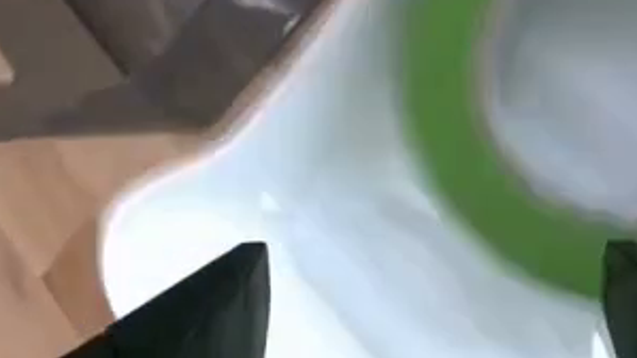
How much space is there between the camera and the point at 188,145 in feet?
0.890

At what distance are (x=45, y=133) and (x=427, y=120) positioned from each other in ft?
0.354

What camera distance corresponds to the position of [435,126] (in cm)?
19.5

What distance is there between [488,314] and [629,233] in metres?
0.056

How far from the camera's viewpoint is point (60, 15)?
0.945ft

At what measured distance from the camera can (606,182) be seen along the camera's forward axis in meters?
0.186

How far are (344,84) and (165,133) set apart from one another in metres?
0.092

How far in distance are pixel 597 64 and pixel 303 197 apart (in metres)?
0.105

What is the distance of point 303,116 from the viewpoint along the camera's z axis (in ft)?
0.693

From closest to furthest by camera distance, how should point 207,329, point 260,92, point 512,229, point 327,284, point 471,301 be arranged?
point 207,329 < point 512,229 < point 471,301 < point 327,284 < point 260,92

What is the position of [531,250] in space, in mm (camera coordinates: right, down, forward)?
(59, 20, 186)

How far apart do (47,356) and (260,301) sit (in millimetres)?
228

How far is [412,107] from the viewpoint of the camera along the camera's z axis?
199 mm

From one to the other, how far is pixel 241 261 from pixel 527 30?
0.134m

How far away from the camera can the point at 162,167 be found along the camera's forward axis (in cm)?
27.5

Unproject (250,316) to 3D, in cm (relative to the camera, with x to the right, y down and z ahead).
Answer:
(-0.9, 1.8, 9.4)

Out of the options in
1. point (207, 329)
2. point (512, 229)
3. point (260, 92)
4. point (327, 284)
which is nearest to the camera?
point (207, 329)

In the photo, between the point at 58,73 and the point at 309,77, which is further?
the point at 58,73

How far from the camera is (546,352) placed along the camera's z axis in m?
0.202

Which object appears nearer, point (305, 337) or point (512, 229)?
point (512, 229)

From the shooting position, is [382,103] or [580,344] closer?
[580,344]

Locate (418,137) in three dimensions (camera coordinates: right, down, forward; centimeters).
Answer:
(2.9, -1.2, 19.9)

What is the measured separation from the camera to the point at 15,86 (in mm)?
226
